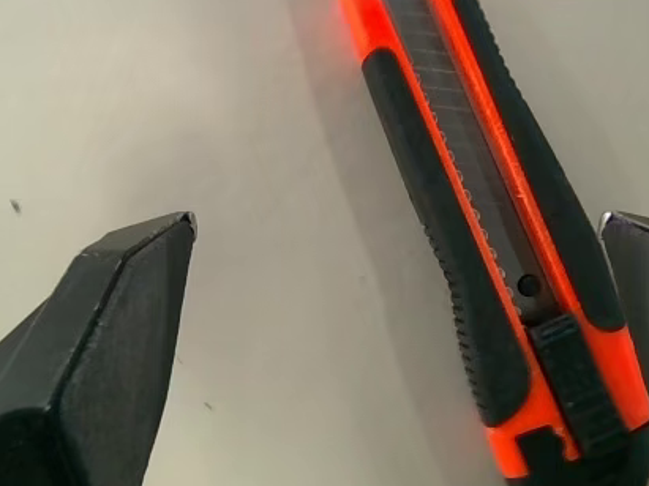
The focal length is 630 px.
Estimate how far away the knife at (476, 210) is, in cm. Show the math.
Physical size ≈ 3.0 cm
Edge pixels: (424, 229), (567, 179)
Apparent size = √((567 − 424)² + (229 − 179)²) = 151 px
Distance = focal length × physical size ÷ apparent size = 630 × 3.0 ÷ 151 = 12.5 cm
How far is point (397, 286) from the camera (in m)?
0.13
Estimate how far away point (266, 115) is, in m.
0.13
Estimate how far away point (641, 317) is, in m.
0.09
